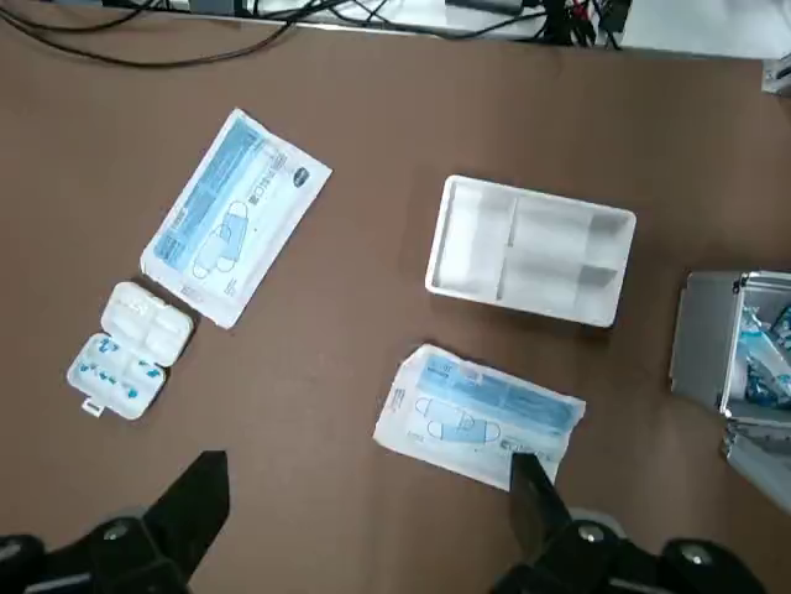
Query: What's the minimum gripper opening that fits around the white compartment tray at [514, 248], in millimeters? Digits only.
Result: 144
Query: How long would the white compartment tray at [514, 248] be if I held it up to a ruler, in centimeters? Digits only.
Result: 23.6
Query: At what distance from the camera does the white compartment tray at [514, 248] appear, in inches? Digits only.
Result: 23.9
